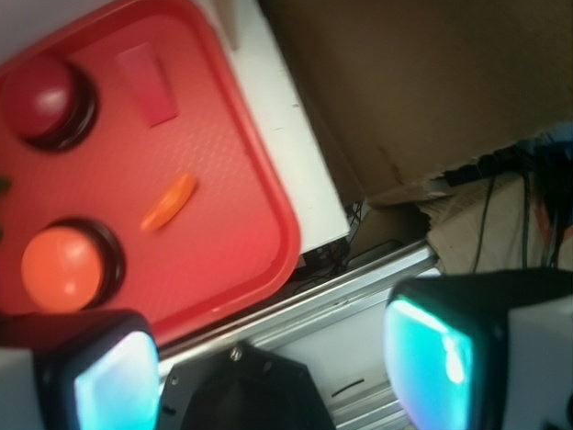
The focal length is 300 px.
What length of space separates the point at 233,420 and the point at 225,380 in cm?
4.2

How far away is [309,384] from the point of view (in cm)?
24.7

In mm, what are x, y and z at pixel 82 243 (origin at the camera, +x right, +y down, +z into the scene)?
(-171, 24, 238)

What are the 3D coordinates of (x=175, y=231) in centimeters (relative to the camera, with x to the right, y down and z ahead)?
(-10.2, 1.6, 27.4)

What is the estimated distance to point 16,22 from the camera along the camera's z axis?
0.821ft

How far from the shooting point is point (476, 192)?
0.969 feet

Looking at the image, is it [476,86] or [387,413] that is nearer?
[476,86]

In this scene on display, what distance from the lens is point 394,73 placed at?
22.8 centimetres

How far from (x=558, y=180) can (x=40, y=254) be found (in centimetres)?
48.4

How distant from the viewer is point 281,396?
24.0 centimetres

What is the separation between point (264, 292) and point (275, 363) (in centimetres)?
5.9

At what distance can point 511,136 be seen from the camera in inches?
7.01

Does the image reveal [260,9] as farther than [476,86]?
Yes

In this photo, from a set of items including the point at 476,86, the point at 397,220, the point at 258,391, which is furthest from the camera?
the point at 397,220

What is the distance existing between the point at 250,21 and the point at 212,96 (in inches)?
3.28

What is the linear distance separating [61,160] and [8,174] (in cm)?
5.9

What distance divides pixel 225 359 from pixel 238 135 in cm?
19.8

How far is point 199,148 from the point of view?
0.909 feet

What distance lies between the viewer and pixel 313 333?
28.4 cm

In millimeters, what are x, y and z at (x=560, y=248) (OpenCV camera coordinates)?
(278, 34, 292)

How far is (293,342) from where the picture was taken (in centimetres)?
28.2

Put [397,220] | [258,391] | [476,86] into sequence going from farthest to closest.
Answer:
1. [397,220]
2. [258,391]
3. [476,86]

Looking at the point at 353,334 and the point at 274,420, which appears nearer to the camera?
the point at 274,420
